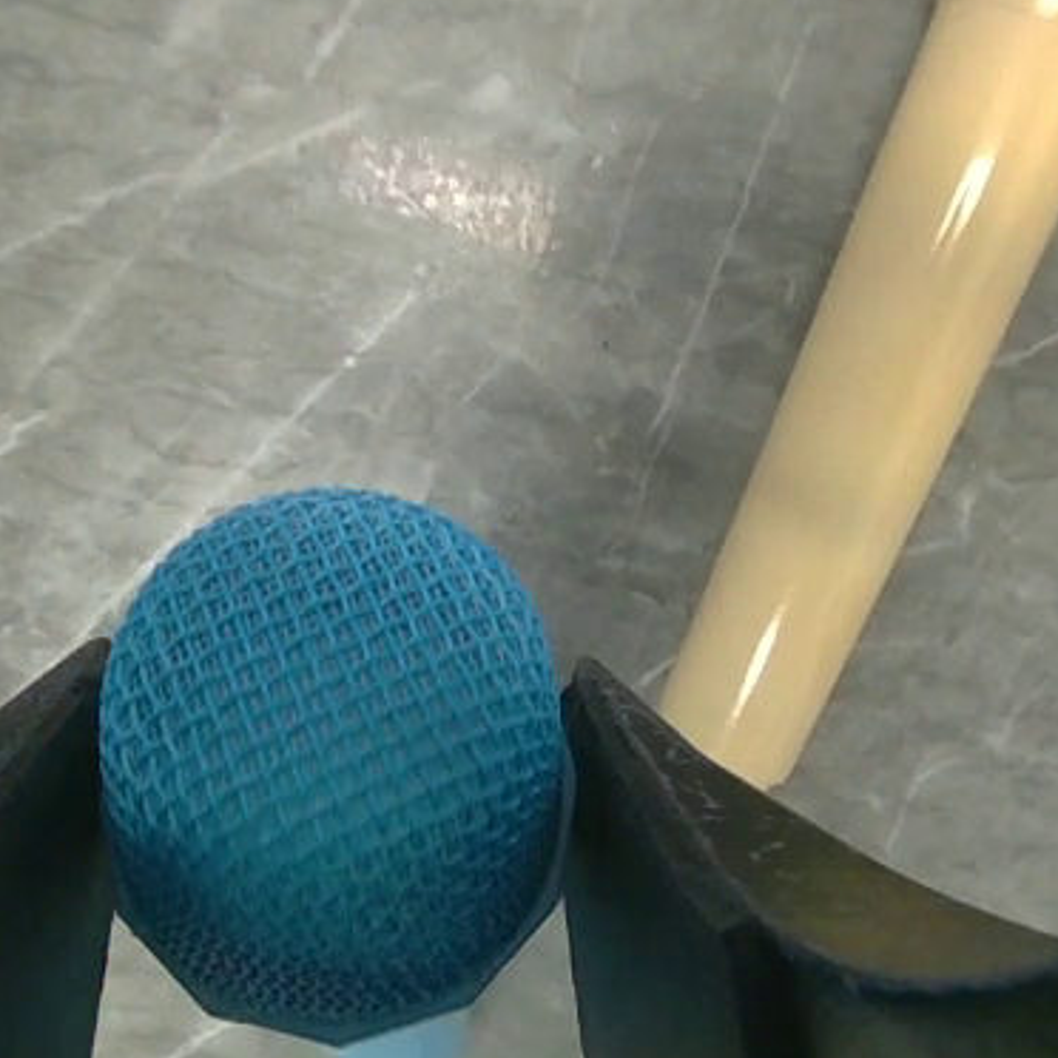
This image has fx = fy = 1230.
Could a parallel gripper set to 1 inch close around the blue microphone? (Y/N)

N.

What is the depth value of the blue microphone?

4.7 inches.

